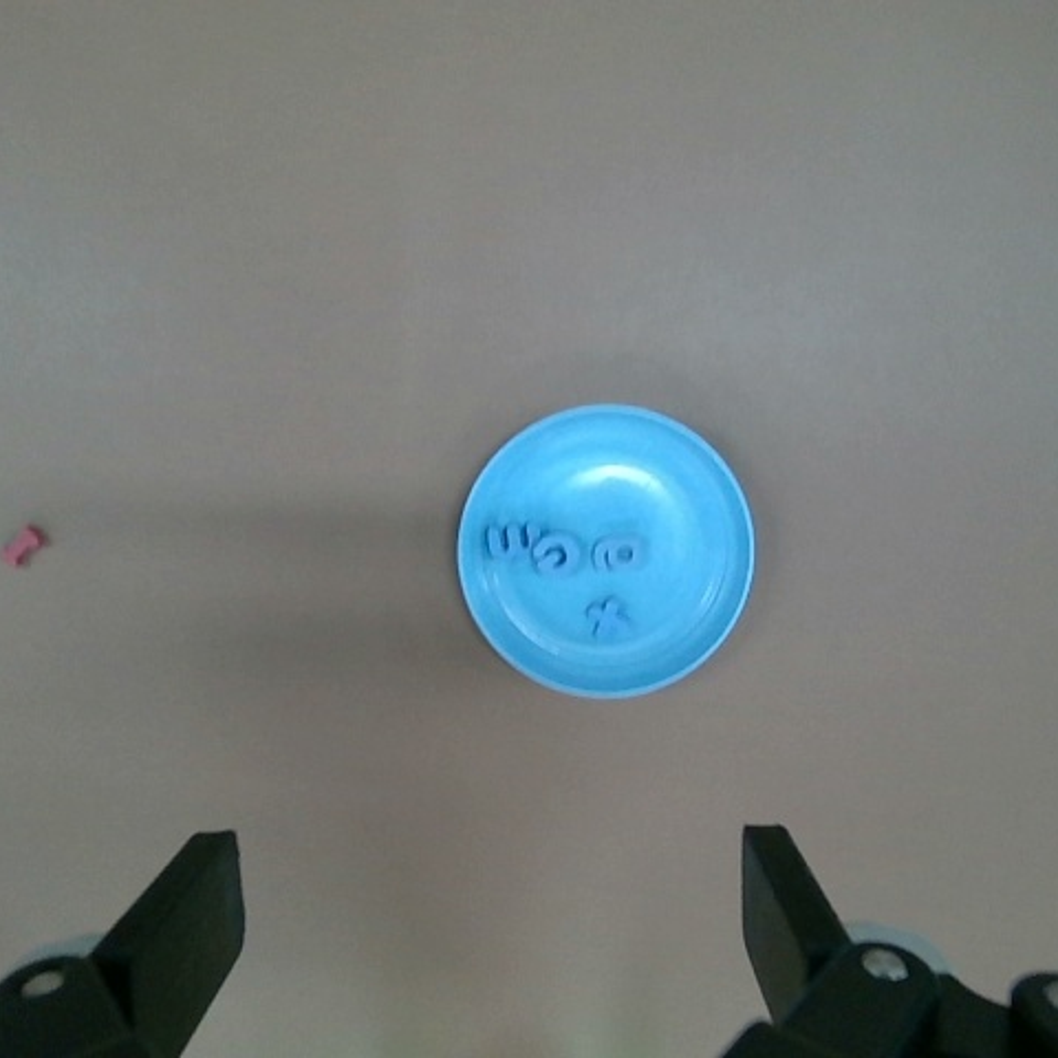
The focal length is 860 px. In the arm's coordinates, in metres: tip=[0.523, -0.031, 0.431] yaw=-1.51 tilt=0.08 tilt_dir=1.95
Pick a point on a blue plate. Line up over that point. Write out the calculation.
Blue plate: at (609, 523)
Where the gripper would land: (572, 530)
Error right in the picture ≈ 0.025 m
Error up in the picture ≈ 0.005 m
Picture right, in the arm's axes = (cos(yaw), sin(yaw)) = (cos(-1.51), sin(-1.51)) = (0.061, -0.998)
Picture up, in the arm's axes = (-sin(yaw), cos(yaw)) = (0.998, 0.061)
Move = error right · picture right + error up · picture up = 0.025 · (0.061, -0.998) + 0.005 · (0.998, 0.061) = (0.007, -0.025) m
Target = tip + move = (0.523, -0.031) + (0.007, -0.025) = (0.530, -0.056) m
Distance to move = √(0.007² + (-0.025)²) = 0.026 m
Lined up already (within 0.02 m)? 0.026 ≥ 0.02, so no
